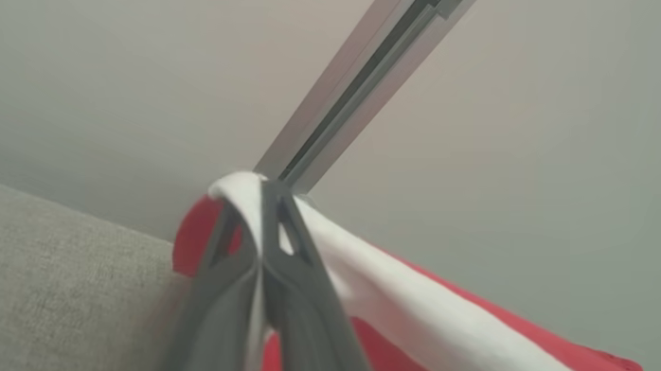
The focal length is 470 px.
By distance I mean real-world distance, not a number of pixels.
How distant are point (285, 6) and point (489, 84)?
193 millimetres

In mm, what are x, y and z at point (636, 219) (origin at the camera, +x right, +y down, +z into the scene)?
(317, 33, 539)

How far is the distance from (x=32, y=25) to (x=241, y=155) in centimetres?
20.7

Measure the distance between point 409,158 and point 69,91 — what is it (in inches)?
12.48

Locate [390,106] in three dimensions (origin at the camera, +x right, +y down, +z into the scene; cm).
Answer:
(5.2, -7.1, 42.7)

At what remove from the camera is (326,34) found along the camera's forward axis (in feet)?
1.174

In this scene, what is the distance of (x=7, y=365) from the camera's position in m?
0.139

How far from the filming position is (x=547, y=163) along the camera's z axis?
480 millimetres

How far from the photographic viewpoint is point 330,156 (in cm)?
45.9

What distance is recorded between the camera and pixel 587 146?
0.470 meters

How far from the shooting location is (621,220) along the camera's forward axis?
0.540 m

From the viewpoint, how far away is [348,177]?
1.575 feet

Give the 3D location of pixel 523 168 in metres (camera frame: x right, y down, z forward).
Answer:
(0.183, -0.017, 0.484)

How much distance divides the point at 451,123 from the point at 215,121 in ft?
0.702

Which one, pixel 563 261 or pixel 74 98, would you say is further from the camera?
pixel 563 261

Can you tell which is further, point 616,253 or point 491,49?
point 616,253

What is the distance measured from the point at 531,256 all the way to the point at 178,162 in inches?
15.91

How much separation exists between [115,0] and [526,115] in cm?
36.3

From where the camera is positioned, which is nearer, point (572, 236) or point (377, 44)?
point (377, 44)

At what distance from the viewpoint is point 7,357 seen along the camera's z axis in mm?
140

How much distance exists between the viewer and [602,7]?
37.7 centimetres
